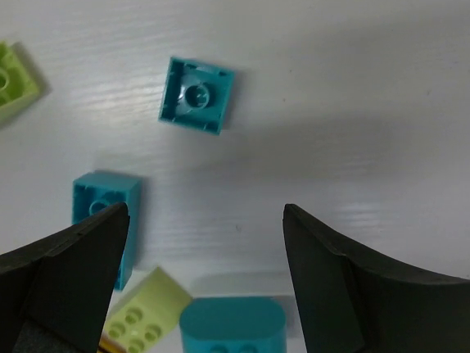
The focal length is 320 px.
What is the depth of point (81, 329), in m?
0.10
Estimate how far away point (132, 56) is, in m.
0.17
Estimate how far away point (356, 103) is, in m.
0.17
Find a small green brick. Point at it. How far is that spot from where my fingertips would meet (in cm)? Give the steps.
Where the fingertips would meet: pixel (204, 211), depth: about 14.9 cm
Small green brick: pixel (146, 314), depth: about 19.2 cm
Ahead = object depth - fingertip depth = 19.2 - 14.9 = 4.3 cm
Right of the fingertips: about -3.6 cm
Down from the fingertips: about 6.8 cm
Total distance = sqrt(ahead^2 + right^2 + down^2) = sqrt(4.3^2 + (-3.6)^2 + 6.8^2) = 8.8 cm
